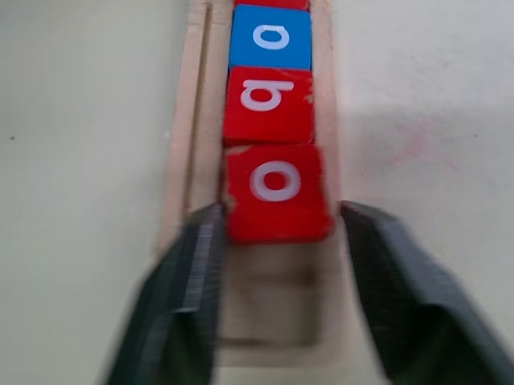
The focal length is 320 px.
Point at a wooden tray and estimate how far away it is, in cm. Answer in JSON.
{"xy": [283, 289], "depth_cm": 9.5}
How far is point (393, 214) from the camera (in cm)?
10.5
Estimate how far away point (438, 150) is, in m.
0.116
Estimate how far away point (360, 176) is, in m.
0.109
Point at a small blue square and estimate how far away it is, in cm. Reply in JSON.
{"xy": [270, 36], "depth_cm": 12.3}
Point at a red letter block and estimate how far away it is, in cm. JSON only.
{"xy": [270, 110], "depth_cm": 11.0}
